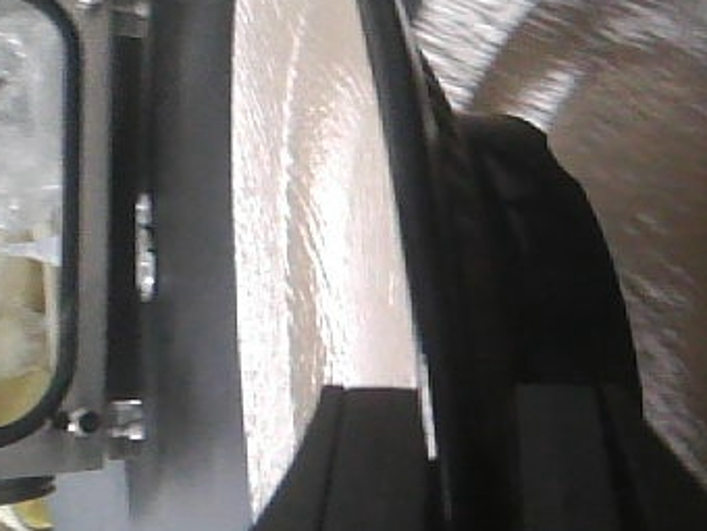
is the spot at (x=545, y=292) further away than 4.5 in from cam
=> Yes.
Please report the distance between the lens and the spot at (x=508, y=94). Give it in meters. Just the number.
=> 0.280
